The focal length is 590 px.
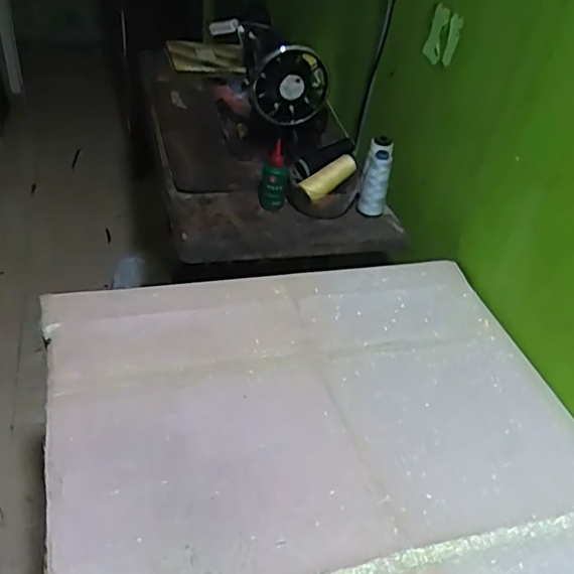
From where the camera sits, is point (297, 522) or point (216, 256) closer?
point (297, 522)

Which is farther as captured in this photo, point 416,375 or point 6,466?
point 6,466

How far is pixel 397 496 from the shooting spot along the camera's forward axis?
2.035ft

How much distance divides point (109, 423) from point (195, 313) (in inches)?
7.96

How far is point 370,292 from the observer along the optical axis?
0.86 m

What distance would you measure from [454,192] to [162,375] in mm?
564

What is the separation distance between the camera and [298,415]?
0.69 metres

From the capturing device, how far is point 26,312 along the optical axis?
5.957ft

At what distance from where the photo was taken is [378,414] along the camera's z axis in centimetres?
70.2

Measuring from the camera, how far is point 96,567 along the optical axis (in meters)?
0.53

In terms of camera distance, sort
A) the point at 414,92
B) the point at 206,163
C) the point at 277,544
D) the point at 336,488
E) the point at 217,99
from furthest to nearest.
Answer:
the point at 217,99
the point at 206,163
the point at 414,92
the point at 336,488
the point at 277,544

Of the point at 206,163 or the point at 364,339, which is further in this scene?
the point at 206,163

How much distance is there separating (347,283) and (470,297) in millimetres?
181

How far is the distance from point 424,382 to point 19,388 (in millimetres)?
1208

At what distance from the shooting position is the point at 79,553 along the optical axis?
53.5 centimetres

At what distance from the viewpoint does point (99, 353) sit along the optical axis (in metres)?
0.72

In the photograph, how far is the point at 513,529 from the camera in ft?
2.00

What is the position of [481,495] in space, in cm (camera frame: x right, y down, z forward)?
(20.9, 22.5, 63.9)

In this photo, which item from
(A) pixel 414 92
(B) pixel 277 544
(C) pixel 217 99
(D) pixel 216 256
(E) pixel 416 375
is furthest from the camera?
(C) pixel 217 99

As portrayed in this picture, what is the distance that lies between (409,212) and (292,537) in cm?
67.4

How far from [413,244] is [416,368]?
1.035 ft

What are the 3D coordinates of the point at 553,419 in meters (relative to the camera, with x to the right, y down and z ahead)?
(0.330, 0.164, 0.736)

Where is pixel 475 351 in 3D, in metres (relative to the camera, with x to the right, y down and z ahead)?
(0.255, 0.088, 0.802)
